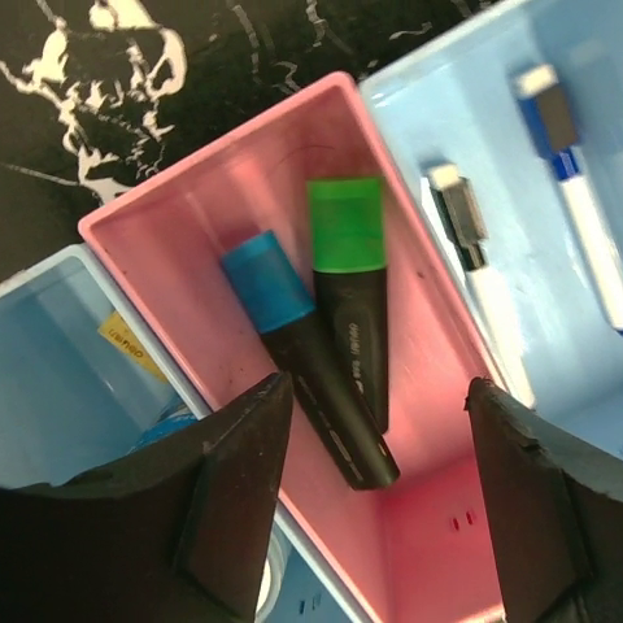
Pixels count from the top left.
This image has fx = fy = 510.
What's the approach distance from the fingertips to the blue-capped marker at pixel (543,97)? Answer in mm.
90
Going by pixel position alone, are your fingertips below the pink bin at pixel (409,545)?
no
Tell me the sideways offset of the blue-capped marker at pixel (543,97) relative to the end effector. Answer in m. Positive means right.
+0.056
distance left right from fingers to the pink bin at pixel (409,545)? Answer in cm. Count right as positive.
+1.1
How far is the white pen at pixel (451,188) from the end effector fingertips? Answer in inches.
3.0
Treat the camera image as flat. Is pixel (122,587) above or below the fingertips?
below
